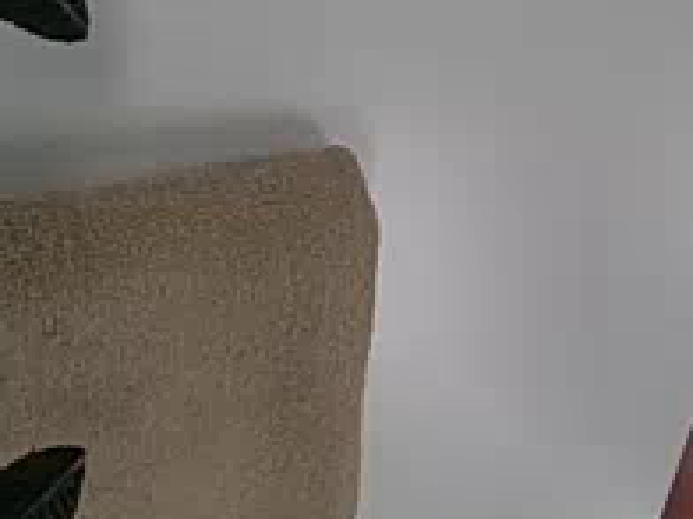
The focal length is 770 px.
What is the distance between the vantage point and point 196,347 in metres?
0.284

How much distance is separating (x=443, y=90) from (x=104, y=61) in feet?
0.461

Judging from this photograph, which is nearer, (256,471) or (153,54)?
(153,54)

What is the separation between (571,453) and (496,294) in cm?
18.5

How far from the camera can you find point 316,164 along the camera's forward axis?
0.286 m

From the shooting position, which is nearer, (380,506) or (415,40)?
(415,40)

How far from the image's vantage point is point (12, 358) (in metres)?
0.248

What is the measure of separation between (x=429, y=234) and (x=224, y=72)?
0.430 feet

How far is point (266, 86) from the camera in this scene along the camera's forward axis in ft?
0.906

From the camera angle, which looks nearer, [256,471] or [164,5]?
[164,5]

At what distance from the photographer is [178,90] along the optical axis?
0.850 ft

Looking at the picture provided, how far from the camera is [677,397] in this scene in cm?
58.2

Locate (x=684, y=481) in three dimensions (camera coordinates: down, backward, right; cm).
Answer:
(91.9, -307.9, 139.5)

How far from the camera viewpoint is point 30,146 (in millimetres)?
242

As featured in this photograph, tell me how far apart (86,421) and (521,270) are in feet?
0.757

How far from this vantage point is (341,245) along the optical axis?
11.66 inches

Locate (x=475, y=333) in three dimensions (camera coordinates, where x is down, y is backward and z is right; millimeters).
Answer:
(39, -406, 70)

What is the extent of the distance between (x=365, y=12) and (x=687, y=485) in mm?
3315

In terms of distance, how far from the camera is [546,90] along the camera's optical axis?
13.92 inches

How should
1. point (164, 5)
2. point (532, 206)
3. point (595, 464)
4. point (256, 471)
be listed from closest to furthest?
1. point (164, 5)
2. point (256, 471)
3. point (532, 206)
4. point (595, 464)

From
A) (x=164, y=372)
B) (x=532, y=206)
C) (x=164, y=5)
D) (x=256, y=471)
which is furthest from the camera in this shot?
(x=532, y=206)

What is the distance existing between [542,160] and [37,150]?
235mm

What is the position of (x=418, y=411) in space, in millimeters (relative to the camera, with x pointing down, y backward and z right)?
(81, -409, 39)
